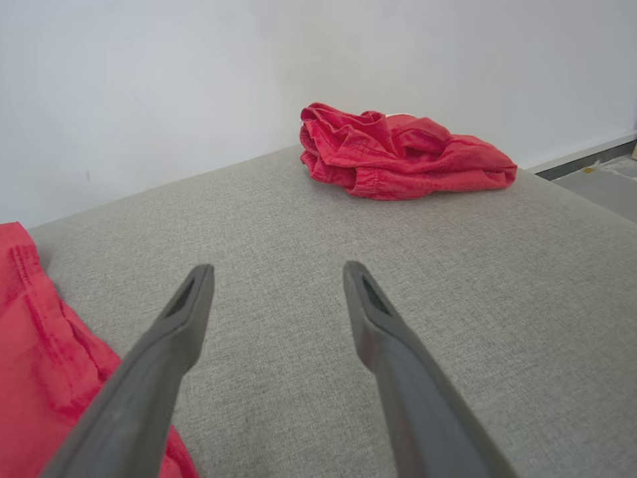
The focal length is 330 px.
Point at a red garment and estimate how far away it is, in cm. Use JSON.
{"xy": [393, 158], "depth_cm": 26.2}
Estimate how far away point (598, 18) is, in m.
0.605
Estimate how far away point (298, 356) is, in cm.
17.8
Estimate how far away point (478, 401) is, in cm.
14.7
